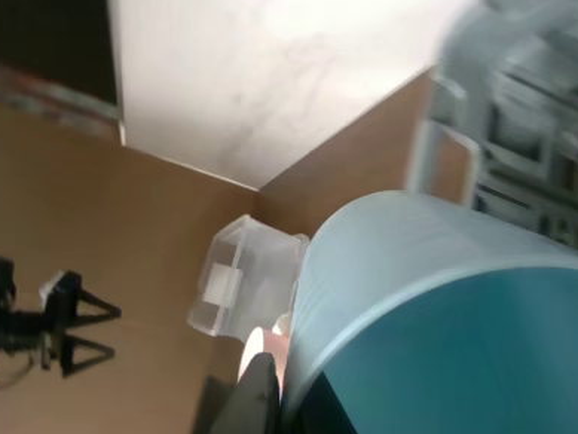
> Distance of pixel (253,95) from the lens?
About 739 millimetres
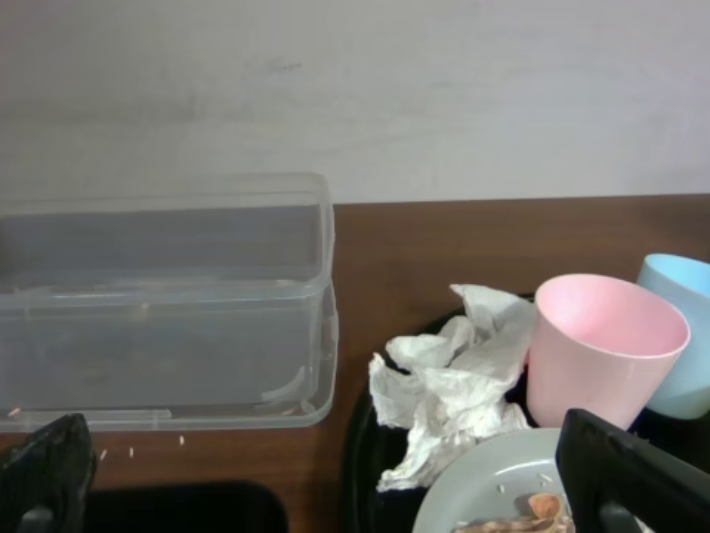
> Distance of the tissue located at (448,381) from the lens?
About 291 millimetres
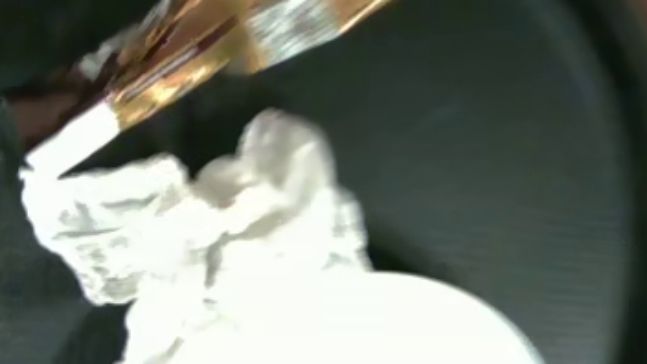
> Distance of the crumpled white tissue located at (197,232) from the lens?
About 180 millimetres
